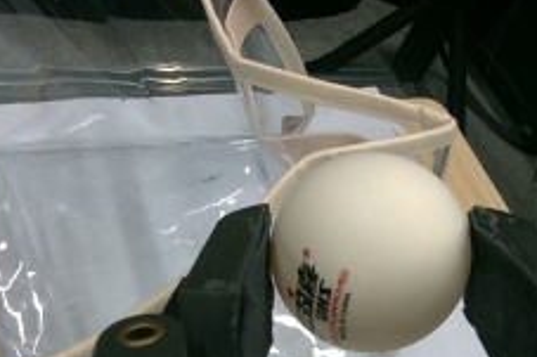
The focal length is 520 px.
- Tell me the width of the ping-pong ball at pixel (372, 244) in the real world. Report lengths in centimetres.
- 3.5 centimetres
